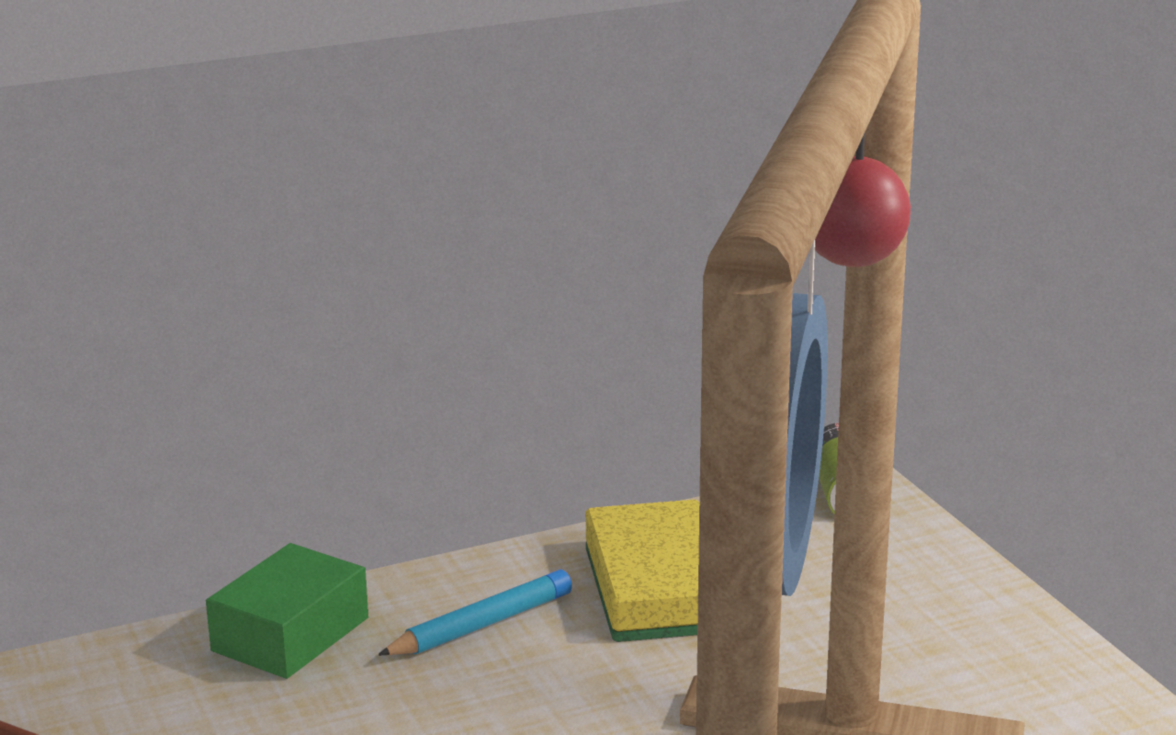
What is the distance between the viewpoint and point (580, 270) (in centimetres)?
400.4

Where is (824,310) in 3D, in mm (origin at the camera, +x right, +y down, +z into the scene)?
(85, -20, 741)

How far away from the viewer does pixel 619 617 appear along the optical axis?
3.439ft

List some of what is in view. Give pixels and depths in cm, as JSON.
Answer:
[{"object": "block", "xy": [287, 609], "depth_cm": 102.6}, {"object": "sponge", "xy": [646, 568], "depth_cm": 107.1}]

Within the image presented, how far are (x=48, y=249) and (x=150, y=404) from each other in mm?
796

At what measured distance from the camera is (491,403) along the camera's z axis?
3.471 m

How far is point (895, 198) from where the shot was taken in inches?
30.68

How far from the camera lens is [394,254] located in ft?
13.424

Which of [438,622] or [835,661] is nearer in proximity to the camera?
[835,661]

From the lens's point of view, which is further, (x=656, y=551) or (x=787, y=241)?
(x=656, y=551)

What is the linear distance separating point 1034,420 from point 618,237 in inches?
42.51

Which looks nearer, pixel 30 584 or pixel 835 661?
pixel 835 661

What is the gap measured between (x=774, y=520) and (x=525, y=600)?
1.621 feet

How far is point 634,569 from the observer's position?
107.0 cm

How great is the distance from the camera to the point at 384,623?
1.074 m

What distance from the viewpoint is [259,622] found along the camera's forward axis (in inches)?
40.20

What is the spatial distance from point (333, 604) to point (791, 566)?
39.0cm

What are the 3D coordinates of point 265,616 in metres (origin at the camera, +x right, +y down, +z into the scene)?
(-0.160, 0.124, 1.020)
